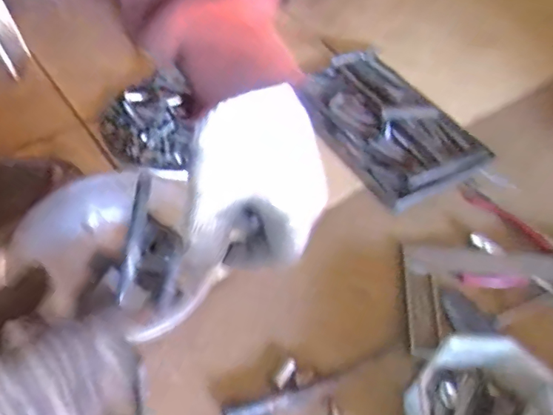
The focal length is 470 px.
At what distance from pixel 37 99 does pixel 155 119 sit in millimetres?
173

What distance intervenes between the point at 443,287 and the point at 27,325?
37.4 cm

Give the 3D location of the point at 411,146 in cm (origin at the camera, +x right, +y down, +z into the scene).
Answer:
(16.4, -7.4, 56.4)

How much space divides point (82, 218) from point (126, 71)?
0.276 meters

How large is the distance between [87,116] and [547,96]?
1.978 ft

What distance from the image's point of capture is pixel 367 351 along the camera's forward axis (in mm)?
437

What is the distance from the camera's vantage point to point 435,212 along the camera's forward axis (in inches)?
20.40

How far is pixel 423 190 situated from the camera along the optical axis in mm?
513

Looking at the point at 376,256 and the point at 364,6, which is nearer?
the point at 376,256

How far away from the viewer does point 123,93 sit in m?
0.588

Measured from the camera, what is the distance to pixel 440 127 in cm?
58.0

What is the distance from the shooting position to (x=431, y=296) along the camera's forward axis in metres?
0.461

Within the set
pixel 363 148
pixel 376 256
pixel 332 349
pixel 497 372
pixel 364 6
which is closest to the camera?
pixel 497 372

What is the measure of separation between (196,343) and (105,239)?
139 mm

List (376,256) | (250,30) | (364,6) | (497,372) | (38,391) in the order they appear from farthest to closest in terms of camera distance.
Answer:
(364,6), (376,256), (497,372), (250,30), (38,391)

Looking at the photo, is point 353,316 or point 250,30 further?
point 353,316

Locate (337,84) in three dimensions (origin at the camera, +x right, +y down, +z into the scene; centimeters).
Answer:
(8.4, -16.9, 64.1)

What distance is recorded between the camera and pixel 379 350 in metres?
0.438

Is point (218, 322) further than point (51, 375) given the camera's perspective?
Yes

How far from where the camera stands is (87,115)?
0.584m

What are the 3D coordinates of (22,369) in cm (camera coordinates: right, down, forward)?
(-11.2, 7.1, 20.6)

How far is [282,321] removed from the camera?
440mm

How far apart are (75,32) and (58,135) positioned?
9.85 inches
